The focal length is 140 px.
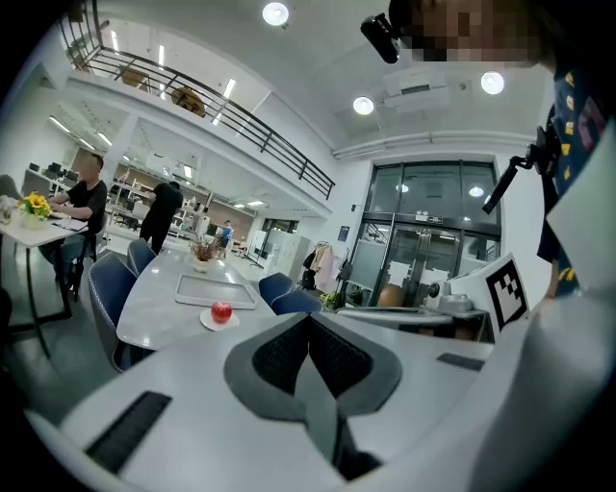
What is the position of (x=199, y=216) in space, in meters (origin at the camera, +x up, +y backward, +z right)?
(0.546, -2.531, -2.160)

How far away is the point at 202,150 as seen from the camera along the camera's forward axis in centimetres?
253.2

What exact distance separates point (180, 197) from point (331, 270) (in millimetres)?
3564

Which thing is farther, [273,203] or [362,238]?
[273,203]

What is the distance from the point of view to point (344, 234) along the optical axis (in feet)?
13.03

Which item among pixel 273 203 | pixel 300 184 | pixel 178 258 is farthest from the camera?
pixel 273 203

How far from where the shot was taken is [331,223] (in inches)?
172.76

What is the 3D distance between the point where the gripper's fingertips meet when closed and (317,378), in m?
0.45

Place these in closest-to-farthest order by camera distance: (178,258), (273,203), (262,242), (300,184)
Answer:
(178,258)
(300,184)
(273,203)
(262,242)

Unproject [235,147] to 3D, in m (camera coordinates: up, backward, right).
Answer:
(1.904, -2.397, -1.409)

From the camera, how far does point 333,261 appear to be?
3.82 m

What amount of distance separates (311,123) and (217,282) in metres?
4.88

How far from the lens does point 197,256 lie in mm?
835

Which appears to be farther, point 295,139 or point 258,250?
point 258,250

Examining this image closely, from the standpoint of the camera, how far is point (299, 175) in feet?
12.30

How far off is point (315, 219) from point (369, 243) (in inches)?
78.96

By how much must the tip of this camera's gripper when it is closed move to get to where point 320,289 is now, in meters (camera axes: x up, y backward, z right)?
(-1.204, -3.730, 0.351)

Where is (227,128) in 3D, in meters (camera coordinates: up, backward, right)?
(2.495, -2.416, -1.704)

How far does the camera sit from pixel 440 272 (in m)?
2.38

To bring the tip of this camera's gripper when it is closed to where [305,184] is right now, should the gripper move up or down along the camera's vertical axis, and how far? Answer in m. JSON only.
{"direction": "up", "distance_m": 1.642}

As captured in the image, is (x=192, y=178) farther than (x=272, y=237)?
No

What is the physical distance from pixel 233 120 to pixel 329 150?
3.24 meters

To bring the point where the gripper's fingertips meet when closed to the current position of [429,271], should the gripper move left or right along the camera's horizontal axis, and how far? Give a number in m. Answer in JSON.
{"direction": "right", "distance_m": 2.612}

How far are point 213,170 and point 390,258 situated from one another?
536.1cm

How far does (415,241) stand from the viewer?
9.587 feet

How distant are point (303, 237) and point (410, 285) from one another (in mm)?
3226

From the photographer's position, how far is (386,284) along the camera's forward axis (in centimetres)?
314.2
